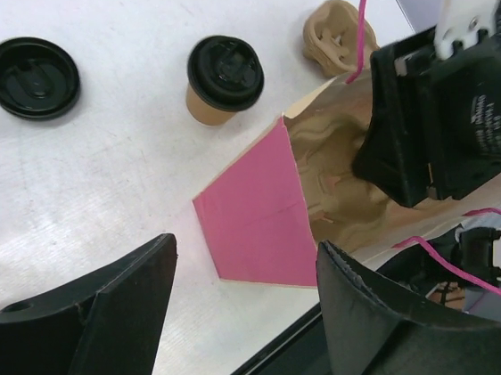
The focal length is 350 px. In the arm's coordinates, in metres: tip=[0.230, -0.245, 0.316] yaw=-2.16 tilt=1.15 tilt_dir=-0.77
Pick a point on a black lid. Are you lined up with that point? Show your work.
Black lid: pixel (31, 76)
Going straight down, the gripper lands at: (160, 269)
Gap right in the picture ≈ -0.159 m
Gap up in the picture ≈ 0.203 m
Picture right, in the arm's axes = (cos(yaw), sin(yaw)) = (cos(-2.16), sin(-2.16)) = (-0.556, -0.831)
Picture up, in the arm's axes = (-sin(yaw), cos(yaw)) = (0.831, -0.556)
Move = gap right · picture right + gap up · picture up = -0.159 · (-0.556, -0.831) + 0.203 · (0.831, -0.556) = (0.257, 0.019) m
Goal = tip + move = (0.230, -0.245) + (0.257, 0.019) = (0.487, -0.226) m
Length of the move = √(0.257² + 0.019²) = 0.258 m
Lined up (within 0.02 m)? 0.258 ≥ 0.02, so no
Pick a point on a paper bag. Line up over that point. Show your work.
Paper bag: pixel (291, 195)
Going straight down, the gripper lands at: (160, 269)
Gap right in the picture ≈ 0.043 m
Gap up in the picture ≈ 0.036 m
Picture right, in the arm's axes = (cos(yaw), sin(yaw)) = (cos(-2.16), sin(-2.16)) = (-0.556, -0.831)
Picture up, in the arm's axes = (-sin(yaw), cos(yaw)) = (0.831, -0.556)
Move = gap right · picture right + gap up · picture up = 0.043 · (-0.556, -0.831) + 0.036 · (0.831, -0.556) = (0.006, -0.056) m
Goal = tip + move = (0.230, -0.245) + (0.006, -0.056) = (0.236, -0.301) m
Length of the move = √(0.006² + (-0.056)²) = 0.056 m
Lined up to begin with (within 0.02 m)? 0.056 ≥ 0.02, so no
